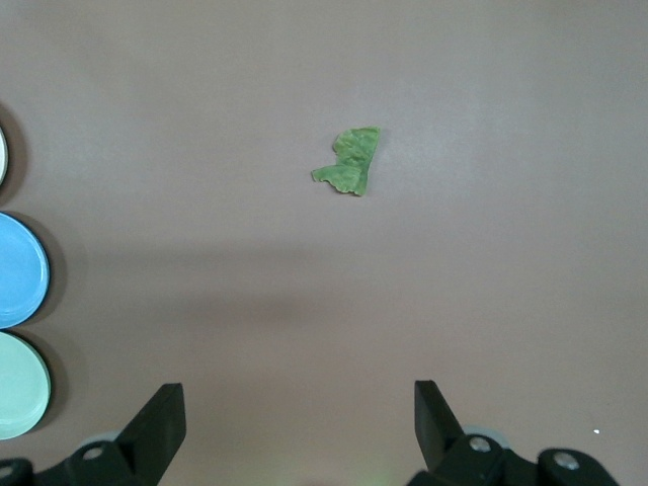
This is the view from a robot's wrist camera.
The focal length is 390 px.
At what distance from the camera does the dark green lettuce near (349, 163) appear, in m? about 0.613m
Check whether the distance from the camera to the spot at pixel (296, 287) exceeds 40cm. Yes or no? yes
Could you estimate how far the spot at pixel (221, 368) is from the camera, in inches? about 26.6in
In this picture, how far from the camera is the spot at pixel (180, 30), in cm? about 59.5cm
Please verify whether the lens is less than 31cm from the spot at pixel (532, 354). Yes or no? no
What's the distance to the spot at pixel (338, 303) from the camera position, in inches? about 25.6in
